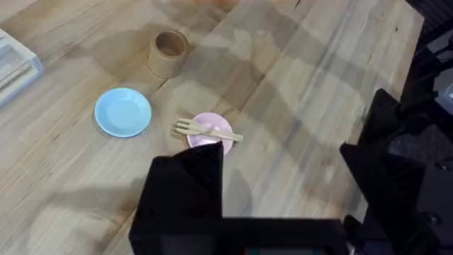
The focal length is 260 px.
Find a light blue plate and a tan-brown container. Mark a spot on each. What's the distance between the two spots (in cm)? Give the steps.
Light blue plate: pixel (123, 112), depth: about 39.4 cm
Tan-brown container: pixel (168, 47), depth: about 42.7 cm
Gap across the image: about 12.6 cm
Depth gap = 42.7 - 39.4 = 3.3 cm
Distance = sqrt(gap across the image^2 + depth gap^2) = sqrt(12.6^2 + 3.3^2) = 13.0 cm
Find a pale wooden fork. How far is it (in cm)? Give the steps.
Location: (189, 127)
Edge pixels: (176, 125), (242, 136)
Apparent span = sqrt((242 - 176)^2 + (136 - 125)^2) = 67 px
Actual span: about 11.1 cm
Depth = focal length * actual span / apparent span = 260 * 11.1 / 67 = 43.1 cm
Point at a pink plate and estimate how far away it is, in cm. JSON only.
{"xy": [209, 120], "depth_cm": 43.4}
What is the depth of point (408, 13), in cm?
77.9
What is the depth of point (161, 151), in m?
0.399
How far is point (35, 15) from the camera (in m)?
0.395
